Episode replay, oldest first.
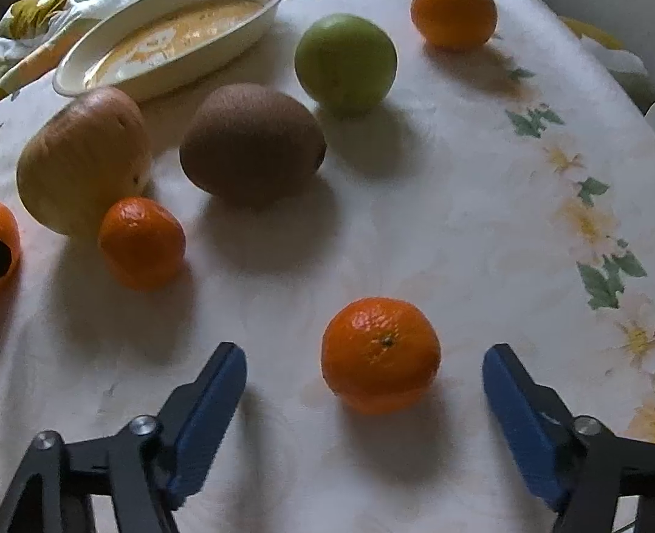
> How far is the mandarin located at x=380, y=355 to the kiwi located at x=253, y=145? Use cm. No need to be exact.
It's about 9 centimetres.
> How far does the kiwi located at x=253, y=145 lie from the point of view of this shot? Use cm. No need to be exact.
That's 14 centimetres.
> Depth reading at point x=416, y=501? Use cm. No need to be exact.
It's about 10 centimetres away.
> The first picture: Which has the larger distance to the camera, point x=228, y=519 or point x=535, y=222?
Point x=535, y=222 is more distant.
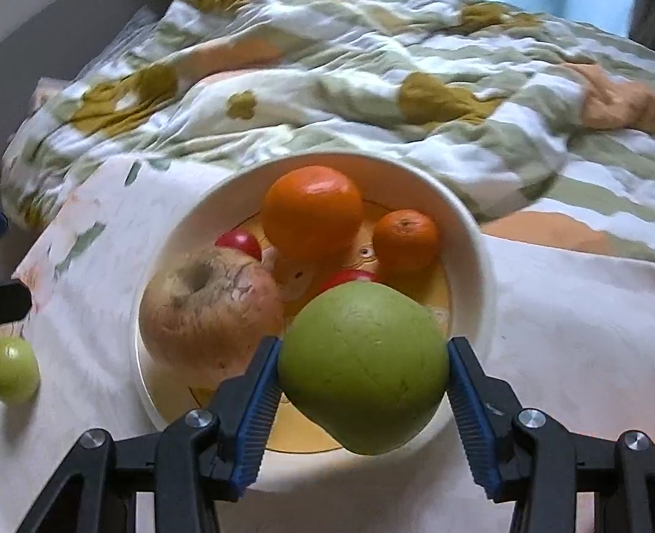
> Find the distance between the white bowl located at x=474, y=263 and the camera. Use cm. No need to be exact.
About 17 centimetres from the camera.
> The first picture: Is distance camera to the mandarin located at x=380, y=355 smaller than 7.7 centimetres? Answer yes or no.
No
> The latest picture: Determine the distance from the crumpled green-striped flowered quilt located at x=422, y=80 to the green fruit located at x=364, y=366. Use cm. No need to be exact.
I get 58 centimetres.
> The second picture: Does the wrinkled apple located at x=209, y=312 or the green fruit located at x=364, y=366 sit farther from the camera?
The farther one is the wrinkled apple.
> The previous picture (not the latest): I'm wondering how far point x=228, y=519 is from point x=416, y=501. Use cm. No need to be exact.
roughly 6 centimetres
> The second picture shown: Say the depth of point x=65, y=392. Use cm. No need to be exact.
22 centimetres or so.
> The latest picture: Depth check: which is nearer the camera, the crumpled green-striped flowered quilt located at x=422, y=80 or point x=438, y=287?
Point x=438, y=287 is nearer the lens.
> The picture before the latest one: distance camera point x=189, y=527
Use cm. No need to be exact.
Close to 10 centimetres.
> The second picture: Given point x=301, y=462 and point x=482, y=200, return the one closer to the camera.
Going with point x=301, y=462.
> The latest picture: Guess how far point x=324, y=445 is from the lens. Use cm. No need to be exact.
16 centimetres, roughly.
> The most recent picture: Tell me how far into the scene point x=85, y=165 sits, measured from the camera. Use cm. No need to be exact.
I'd estimate 75 centimetres.
